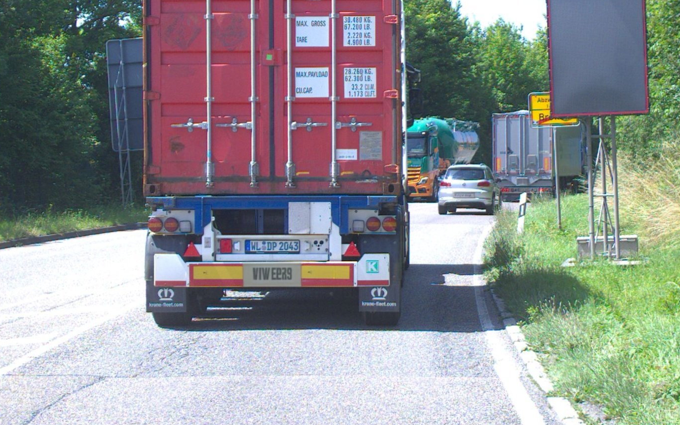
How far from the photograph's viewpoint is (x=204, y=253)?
15.6 metres

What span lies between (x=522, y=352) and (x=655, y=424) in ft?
15.5

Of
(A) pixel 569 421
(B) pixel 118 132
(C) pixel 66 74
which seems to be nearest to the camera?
(A) pixel 569 421

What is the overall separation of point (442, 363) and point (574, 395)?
7.89ft

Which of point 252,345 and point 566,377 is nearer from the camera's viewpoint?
point 566,377

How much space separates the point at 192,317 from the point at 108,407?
4789 mm

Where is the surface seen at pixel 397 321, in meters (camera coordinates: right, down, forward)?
(0.52, 0.98, 15.48)

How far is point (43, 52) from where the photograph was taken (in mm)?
46870

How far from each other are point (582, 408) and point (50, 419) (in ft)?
10.9

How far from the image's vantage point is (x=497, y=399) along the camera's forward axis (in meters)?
11.2

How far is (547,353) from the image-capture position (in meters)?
13.8

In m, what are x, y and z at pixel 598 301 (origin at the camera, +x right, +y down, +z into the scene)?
(2.47, 0.84, 16.19)

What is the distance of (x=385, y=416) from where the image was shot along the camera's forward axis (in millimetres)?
10438

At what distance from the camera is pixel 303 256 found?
15612 mm

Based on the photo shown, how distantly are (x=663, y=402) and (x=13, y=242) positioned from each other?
24.5 m

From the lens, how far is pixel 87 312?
17886 mm

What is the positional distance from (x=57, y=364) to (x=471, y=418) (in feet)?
13.7

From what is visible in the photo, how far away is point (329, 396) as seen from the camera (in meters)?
11.3

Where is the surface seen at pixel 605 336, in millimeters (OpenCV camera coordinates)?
(2239, 1039, 14366)

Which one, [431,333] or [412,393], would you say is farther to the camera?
[431,333]

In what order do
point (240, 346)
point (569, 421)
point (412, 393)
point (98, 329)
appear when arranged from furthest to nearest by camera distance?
point (98, 329) > point (240, 346) > point (412, 393) > point (569, 421)

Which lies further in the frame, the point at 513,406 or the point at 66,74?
the point at 66,74

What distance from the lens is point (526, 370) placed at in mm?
13149
